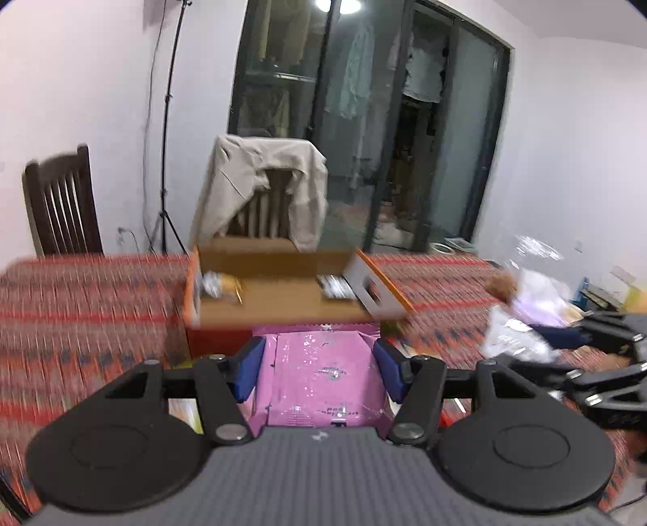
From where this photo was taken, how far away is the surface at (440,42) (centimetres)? 192
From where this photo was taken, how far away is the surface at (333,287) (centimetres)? 58
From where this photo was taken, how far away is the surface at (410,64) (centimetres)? 238
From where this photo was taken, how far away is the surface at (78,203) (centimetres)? 80
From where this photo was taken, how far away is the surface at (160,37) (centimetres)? 112
